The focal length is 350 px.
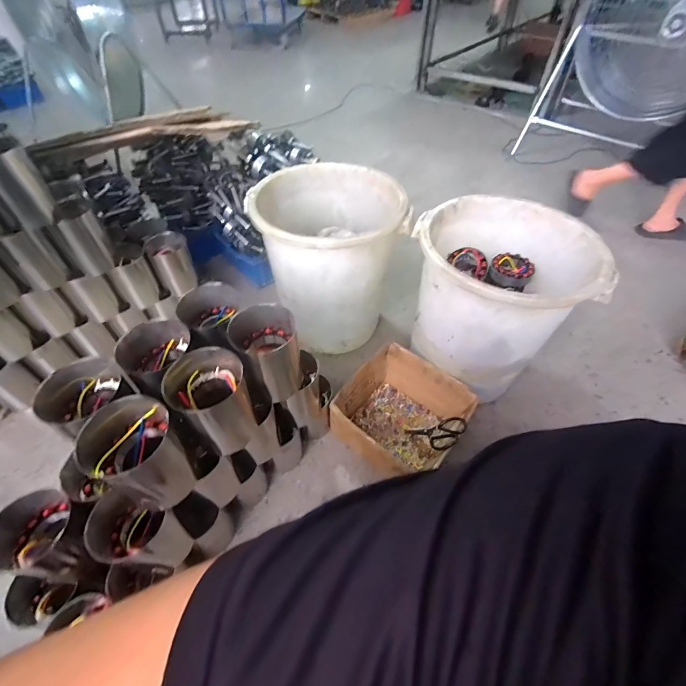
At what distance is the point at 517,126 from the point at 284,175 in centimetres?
193.3

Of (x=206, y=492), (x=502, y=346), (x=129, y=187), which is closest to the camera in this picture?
(x=206, y=492)

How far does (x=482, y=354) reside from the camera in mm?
851

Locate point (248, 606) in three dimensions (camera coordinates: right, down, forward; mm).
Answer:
(-38, 107, 143)

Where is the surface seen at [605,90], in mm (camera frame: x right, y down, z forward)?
(1514, -1455, 2029)

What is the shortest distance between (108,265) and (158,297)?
0.165m

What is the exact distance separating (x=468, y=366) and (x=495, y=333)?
0.166m

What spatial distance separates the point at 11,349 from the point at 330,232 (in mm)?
973

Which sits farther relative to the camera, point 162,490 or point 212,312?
point 212,312

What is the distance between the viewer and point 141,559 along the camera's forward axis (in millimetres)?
648

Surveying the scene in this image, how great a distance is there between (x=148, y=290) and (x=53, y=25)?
1330 millimetres

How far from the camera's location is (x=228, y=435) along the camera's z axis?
0.644 meters

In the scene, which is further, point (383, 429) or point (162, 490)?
point (383, 429)

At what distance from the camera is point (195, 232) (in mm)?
1393

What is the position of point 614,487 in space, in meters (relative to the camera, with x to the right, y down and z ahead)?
(0.100, 0.053, 0.129)

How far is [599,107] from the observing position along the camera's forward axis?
210.1 cm

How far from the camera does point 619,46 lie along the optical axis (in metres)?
1.854

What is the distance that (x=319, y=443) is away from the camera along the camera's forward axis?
1.004 meters

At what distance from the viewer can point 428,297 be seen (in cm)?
88.9

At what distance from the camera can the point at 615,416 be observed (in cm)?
100.3

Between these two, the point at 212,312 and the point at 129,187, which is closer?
the point at 212,312

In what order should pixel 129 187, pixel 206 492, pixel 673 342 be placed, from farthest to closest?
pixel 129 187 → pixel 673 342 → pixel 206 492

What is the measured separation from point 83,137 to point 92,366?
32.69 inches
